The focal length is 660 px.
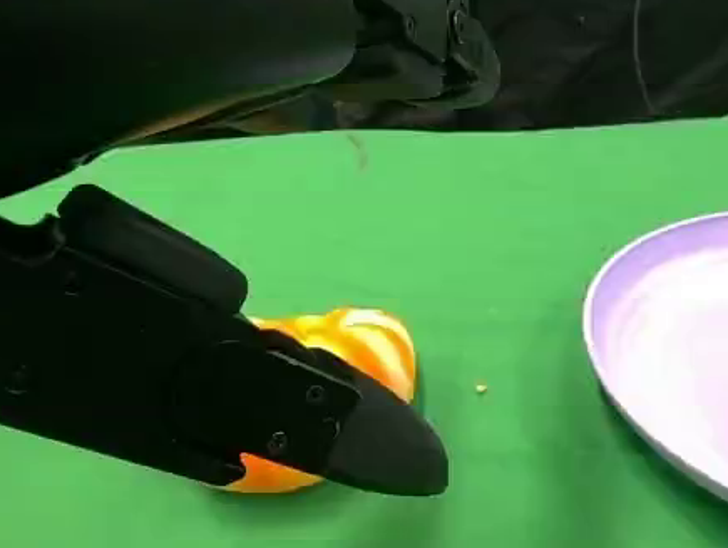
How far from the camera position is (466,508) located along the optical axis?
246 mm

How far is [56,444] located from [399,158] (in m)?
0.325

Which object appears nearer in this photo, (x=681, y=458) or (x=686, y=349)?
(x=681, y=458)

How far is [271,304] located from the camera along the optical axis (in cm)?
38.2

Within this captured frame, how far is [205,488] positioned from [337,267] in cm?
16.5

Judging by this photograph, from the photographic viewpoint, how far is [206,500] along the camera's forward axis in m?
0.270

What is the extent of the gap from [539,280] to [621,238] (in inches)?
2.44

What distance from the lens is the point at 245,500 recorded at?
0.266 meters

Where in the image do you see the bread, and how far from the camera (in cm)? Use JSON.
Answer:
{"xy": [377, 341], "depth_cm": 28.1}

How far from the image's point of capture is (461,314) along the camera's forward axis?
34.3cm

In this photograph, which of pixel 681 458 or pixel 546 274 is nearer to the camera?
pixel 681 458

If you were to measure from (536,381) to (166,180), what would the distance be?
0.386m

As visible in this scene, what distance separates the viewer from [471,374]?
0.306m

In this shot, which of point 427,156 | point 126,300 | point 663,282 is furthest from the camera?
point 427,156

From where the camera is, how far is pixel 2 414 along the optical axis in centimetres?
8.7

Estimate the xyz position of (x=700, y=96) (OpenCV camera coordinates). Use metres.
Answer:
(0.458, -0.243, 0.879)

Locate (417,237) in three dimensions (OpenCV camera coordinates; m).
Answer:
(0.034, -0.024, 0.418)

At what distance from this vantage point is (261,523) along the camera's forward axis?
256 mm
